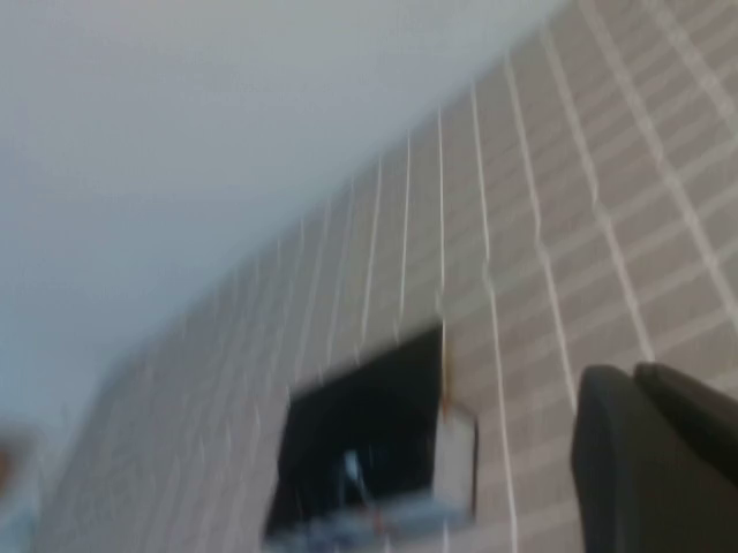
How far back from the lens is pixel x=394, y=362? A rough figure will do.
Looks like 0.48 metres.
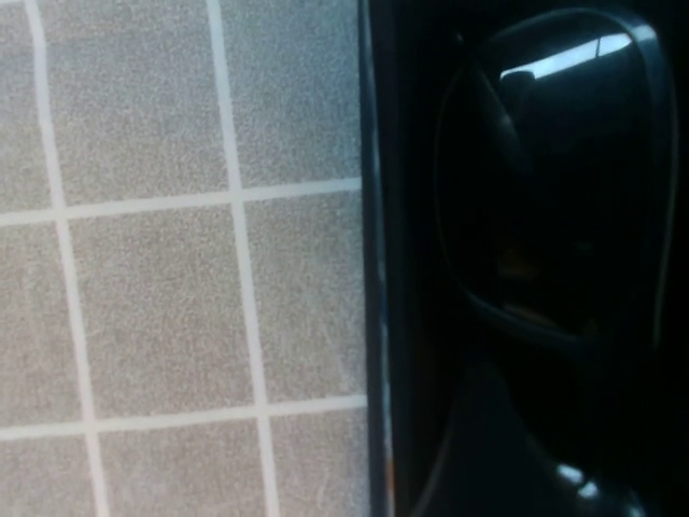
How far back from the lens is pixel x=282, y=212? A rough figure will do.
Looks like 0.14 metres.
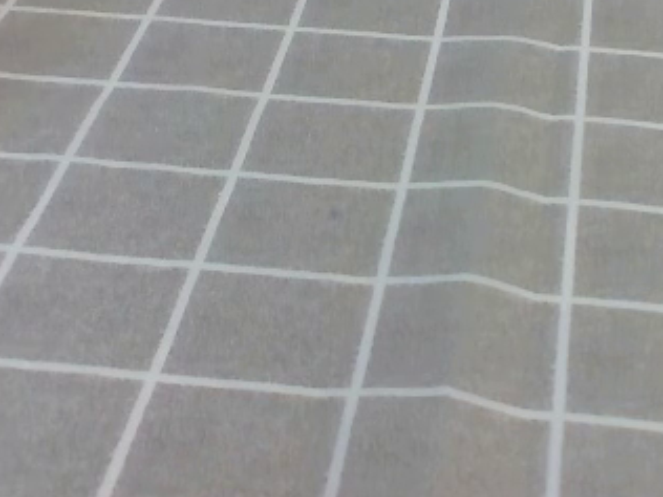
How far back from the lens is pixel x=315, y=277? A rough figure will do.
Looks like 0.33 metres.
